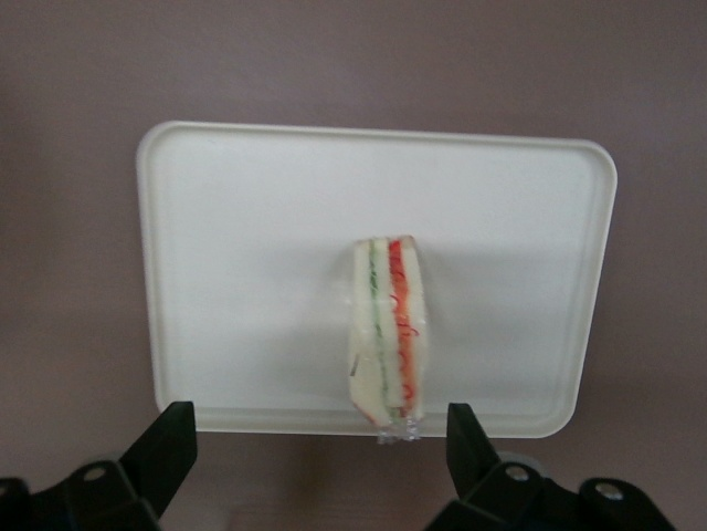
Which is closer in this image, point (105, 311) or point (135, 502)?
point (135, 502)

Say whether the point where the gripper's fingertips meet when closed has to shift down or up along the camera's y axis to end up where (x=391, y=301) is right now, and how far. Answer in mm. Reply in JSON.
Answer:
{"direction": "up", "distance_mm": 30}

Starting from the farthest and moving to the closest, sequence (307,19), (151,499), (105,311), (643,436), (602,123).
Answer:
(643,436), (105,311), (602,123), (307,19), (151,499)

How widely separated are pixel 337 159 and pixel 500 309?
189 millimetres

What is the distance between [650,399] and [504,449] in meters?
0.143

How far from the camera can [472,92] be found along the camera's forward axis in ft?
1.085

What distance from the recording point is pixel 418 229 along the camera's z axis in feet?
1.164

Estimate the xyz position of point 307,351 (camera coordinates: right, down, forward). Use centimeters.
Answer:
(-4.3, 7.0, 37.8)

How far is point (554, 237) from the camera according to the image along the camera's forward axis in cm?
35.8

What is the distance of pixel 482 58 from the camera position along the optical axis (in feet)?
1.066

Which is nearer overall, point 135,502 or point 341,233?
point 135,502

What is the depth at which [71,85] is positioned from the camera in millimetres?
324

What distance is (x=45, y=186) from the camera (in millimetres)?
342

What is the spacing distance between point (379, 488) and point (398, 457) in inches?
1.56

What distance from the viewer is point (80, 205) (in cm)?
34.6

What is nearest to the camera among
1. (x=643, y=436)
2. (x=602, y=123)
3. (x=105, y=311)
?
(x=602, y=123)

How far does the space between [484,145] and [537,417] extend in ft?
0.833

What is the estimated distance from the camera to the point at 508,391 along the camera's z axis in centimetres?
39.3

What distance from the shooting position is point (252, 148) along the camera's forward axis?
0.335 metres

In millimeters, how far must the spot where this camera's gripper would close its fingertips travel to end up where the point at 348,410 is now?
242

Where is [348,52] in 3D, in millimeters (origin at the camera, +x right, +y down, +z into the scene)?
(-6, -165, 322)

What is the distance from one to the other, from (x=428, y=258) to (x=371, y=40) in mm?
174

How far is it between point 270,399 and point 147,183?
0.212 meters

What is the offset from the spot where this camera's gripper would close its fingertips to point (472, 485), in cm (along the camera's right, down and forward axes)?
(4.4, 0.6, -4.8)

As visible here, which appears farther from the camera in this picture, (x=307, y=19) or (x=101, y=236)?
(x=101, y=236)

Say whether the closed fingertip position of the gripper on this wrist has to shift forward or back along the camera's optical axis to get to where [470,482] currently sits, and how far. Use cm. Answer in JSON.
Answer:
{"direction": "back", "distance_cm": 4.5}

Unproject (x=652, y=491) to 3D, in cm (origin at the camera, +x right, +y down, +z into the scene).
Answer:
(29.5, 22.0, 42.5)
